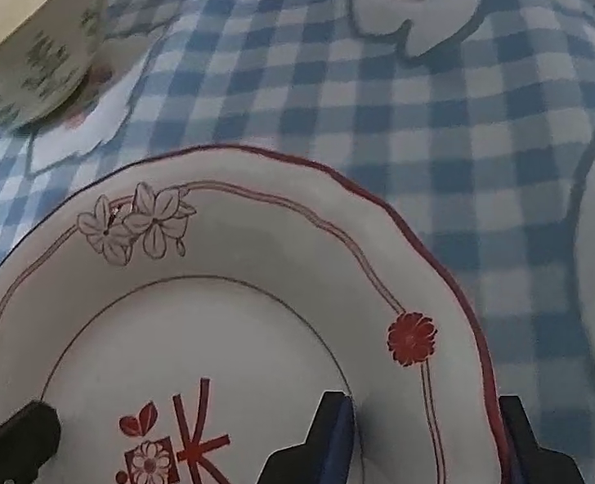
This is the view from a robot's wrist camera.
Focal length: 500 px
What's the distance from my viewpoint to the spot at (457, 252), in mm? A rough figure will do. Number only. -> 149
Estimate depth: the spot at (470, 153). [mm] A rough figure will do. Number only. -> 164
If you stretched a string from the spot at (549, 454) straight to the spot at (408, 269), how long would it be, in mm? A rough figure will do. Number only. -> 54
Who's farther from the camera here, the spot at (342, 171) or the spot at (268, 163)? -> spot at (342, 171)
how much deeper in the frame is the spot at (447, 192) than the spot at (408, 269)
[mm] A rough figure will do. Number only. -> 43
